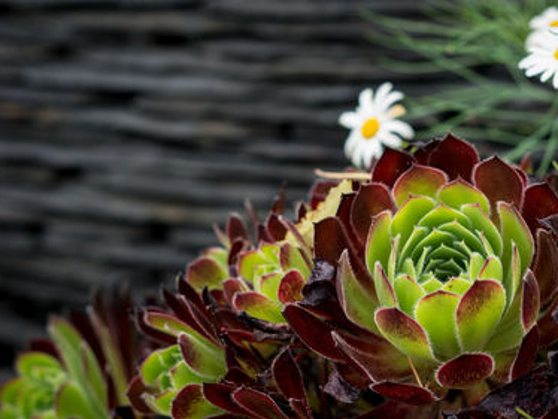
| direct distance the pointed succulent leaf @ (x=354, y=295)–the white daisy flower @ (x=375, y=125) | 18.7 centimeters |
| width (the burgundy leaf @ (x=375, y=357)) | 1.8 centimeters |
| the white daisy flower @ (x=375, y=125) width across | 4.2 centimeters |
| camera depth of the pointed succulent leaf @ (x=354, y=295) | 51.5 centimeters |
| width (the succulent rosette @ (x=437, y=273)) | 11.8 centimeters |
